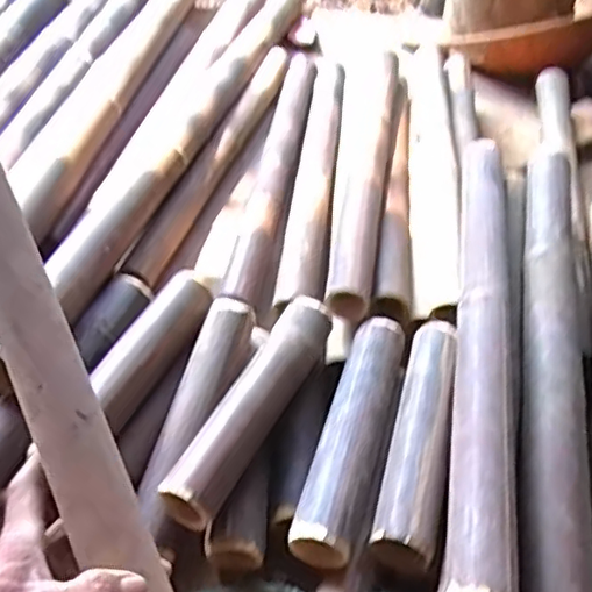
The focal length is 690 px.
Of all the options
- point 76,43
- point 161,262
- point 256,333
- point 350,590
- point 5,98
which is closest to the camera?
point 350,590

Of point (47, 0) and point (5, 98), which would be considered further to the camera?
point (47, 0)

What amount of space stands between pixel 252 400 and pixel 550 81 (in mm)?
888

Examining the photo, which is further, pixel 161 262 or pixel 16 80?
pixel 16 80

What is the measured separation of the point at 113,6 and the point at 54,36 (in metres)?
0.17

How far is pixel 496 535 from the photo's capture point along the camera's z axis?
545 millimetres

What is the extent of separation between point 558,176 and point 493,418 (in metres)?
0.43

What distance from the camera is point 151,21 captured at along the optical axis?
1241 millimetres

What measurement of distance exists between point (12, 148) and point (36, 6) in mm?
534

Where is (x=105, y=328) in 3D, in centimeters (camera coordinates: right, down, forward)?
(-21.3, 3.6, 77.2)

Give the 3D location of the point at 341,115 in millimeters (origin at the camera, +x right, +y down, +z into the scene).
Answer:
(78, -312, 1179)

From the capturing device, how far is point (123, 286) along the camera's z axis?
80.9 cm

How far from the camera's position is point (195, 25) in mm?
1355

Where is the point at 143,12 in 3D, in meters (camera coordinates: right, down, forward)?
(-0.282, -0.526, 1.267)

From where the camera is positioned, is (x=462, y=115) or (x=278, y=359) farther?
(x=462, y=115)

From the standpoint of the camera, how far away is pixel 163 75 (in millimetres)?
1206

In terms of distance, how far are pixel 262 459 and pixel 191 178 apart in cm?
47.3

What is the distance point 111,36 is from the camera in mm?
1300

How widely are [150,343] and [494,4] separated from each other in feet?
3.40

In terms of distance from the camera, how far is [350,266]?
81.6 cm

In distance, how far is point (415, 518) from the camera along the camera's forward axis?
60.8 centimetres

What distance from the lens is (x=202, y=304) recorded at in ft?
2.55

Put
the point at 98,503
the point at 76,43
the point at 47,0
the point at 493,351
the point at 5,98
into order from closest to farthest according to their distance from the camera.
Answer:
1. the point at 98,503
2. the point at 493,351
3. the point at 5,98
4. the point at 76,43
5. the point at 47,0
